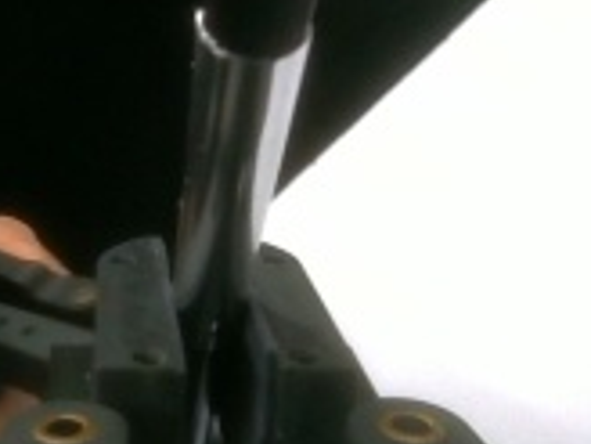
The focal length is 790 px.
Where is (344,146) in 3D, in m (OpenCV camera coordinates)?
(0.028, -0.048, 0.518)

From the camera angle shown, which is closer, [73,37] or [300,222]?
[300,222]

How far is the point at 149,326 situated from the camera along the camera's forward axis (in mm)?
83

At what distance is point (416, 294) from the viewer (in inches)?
14.47

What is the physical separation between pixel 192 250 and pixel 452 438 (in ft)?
0.103

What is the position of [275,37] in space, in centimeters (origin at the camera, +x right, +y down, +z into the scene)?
(-0.2, -1.5, 6.7)

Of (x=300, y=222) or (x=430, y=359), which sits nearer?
(x=430, y=359)

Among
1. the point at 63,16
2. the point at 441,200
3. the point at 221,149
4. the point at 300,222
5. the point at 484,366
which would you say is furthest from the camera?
the point at 63,16

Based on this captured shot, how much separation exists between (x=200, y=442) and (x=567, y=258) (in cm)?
26.4

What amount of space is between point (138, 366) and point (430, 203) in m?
0.351

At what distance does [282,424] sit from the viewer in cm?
7.7

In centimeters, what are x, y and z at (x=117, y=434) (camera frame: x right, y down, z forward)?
(-1.6, 1.9, 6.7)

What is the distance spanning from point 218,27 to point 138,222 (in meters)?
0.929

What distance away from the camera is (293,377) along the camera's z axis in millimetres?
76

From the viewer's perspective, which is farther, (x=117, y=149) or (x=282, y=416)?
(x=117, y=149)

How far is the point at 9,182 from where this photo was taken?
34.47 inches

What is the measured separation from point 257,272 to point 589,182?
0.302 metres

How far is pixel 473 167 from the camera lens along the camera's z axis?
42.1 cm

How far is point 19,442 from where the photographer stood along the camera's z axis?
64 millimetres

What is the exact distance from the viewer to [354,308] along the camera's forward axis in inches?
15.02

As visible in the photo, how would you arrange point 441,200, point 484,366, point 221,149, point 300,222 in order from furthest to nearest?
1. point 300,222
2. point 441,200
3. point 484,366
4. point 221,149

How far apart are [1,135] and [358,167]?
53.1 cm

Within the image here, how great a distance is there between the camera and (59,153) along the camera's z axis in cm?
89.8
